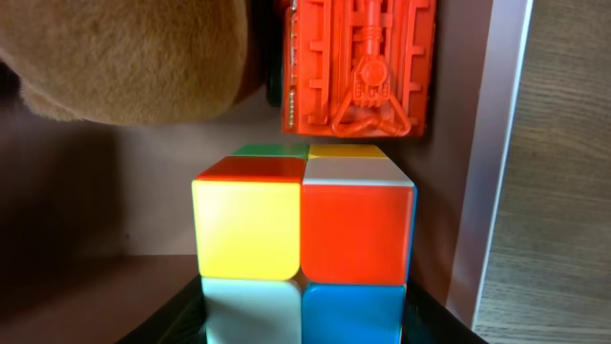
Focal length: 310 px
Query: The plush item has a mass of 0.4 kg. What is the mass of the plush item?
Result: The plush item has a mass of 0.4 kg.
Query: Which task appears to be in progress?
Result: Moving a puzzle cube into or out of a box.
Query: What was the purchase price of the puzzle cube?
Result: The photo cannot show that.
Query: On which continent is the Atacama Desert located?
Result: South America.
Query: depth of point 240,143 relative to the two-by-two puzzle cube at 304,238, how much more
Result: 9.5 centimeters
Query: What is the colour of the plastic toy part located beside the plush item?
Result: Red-orange.
Query: What distance is the brown plush at 125,57 from the camera at?
Result: 8.5 centimeters
